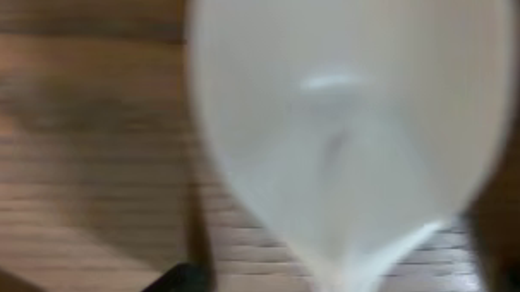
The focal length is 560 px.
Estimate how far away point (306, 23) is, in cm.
7.1
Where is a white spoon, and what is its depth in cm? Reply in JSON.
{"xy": [354, 12], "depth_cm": 7.0}
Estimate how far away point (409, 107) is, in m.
0.075
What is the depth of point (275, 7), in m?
0.071
